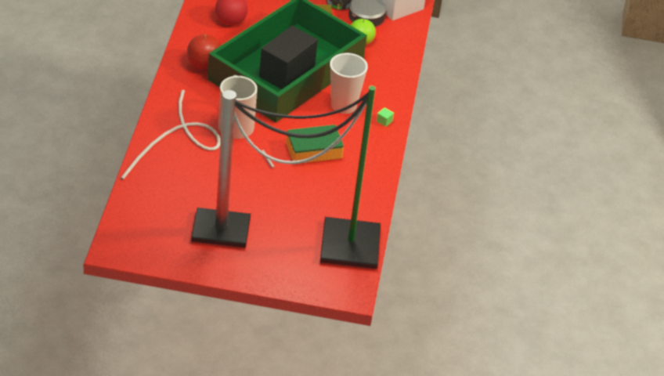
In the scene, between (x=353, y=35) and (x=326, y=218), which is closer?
(x=326, y=218)

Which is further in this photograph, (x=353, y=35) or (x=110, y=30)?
(x=110, y=30)

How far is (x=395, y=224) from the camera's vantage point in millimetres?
4504

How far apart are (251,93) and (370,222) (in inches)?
15.66

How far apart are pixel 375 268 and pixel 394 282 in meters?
1.11

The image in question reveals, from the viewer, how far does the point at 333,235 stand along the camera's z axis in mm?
3282

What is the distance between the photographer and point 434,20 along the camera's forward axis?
5.18m

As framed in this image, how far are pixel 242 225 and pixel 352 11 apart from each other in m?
0.73

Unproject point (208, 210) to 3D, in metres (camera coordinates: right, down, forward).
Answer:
(-0.247, 0.045, 3.302)

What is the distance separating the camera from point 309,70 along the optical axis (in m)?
3.55

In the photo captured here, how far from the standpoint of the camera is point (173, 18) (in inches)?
199.57

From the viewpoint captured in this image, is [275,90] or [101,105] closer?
[275,90]

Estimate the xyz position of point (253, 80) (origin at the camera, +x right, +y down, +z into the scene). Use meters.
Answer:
(-0.167, -0.229, 3.512)

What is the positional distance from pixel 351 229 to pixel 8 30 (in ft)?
6.75

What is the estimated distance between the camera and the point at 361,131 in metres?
3.54

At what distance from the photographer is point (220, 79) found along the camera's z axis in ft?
11.76

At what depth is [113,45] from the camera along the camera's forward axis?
4.95 metres
